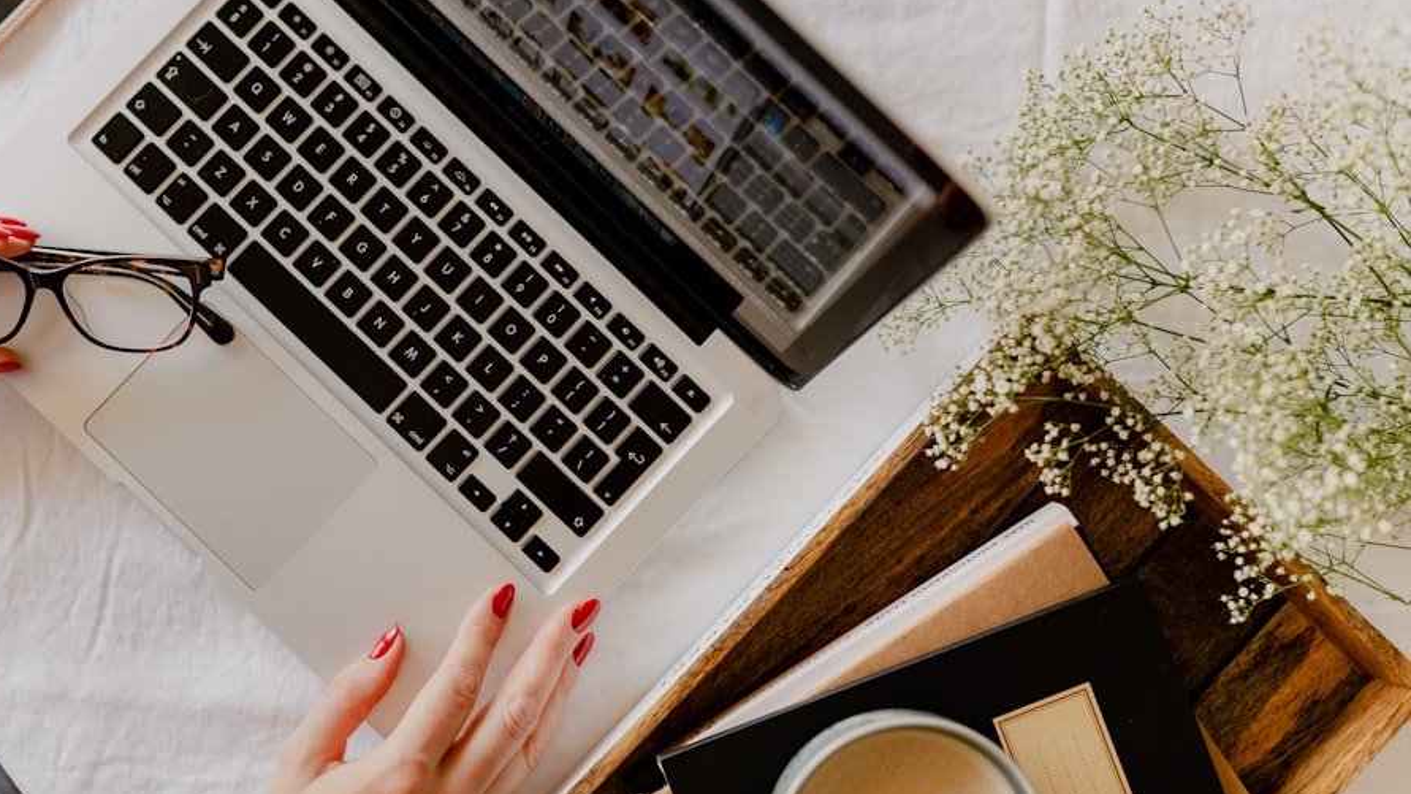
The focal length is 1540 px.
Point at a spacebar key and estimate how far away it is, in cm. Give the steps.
Location: (317, 327)
Endpoints: (239, 254), (395, 400)
Size in the image = sqrt((395 - 239)**2 + (400 - 254)**2) = 214 px
Real size ~ 8.9 cm
Depth = focal length * real size / size in the image = 1540 * 8.9 / 214 = 64.0 cm
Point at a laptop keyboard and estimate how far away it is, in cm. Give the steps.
Location: (401, 271)
Endpoints: (173, 57), (634, 490)
Size in the image = sqrt((634 - 173)**2 + (490 - 57)**2) = 632 px
Real size ~ 26.4 cm
Depth = focal length * real size / size in the image = 1540 * 26.4 / 632 = 64.3 cm
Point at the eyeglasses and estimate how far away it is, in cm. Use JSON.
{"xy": [78, 290], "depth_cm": 64.8}
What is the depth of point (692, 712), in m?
0.649
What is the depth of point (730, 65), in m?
0.593
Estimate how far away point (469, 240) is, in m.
0.645
